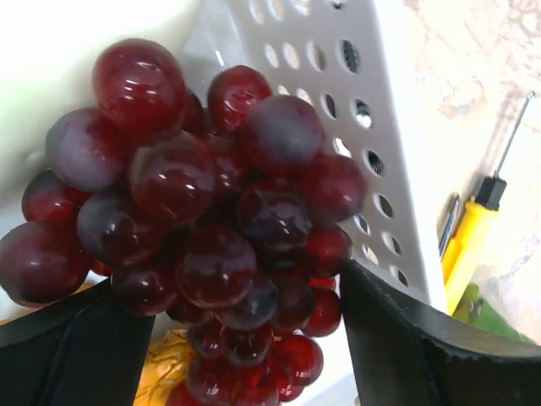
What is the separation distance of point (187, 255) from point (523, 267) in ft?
0.93

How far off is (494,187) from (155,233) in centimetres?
19.9

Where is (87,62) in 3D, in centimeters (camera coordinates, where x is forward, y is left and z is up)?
(8.8, 4.4, 3.4)

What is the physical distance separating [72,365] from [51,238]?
0.106 feet

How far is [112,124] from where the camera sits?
3.52 inches

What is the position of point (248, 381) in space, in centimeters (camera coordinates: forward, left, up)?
(12.3, 0.7, -6.1)

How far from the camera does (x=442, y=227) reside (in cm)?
22.6

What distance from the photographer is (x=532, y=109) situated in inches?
8.52

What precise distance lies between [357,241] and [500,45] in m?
0.14

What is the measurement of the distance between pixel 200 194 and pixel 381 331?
0.191 feet

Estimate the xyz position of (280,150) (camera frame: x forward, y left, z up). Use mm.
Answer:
(91, -2, 13)

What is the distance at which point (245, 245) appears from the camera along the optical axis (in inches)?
3.62

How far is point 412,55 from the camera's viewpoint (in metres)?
0.17

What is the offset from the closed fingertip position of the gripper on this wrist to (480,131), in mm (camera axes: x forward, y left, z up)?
(60, -128, 66)

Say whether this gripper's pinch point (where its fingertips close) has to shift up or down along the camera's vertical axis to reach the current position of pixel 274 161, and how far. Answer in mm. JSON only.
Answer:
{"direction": "up", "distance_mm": 36}

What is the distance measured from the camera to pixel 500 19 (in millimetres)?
185

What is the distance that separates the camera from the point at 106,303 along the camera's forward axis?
9.7 cm

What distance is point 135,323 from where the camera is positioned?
11.7cm

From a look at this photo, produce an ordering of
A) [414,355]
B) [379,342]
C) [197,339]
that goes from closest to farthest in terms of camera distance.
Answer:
[414,355] < [379,342] < [197,339]

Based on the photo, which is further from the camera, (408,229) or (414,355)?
(408,229)

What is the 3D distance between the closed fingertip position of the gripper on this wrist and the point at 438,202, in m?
0.13

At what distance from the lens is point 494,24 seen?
0.18 m

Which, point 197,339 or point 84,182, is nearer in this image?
point 84,182

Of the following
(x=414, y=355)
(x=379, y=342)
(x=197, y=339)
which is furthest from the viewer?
(x=197, y=339)

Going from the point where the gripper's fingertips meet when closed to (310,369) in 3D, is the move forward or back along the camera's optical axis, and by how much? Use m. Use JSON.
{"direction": "back", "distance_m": 0.019}

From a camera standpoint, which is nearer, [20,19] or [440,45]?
[20,19]

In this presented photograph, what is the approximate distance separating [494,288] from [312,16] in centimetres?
26.0
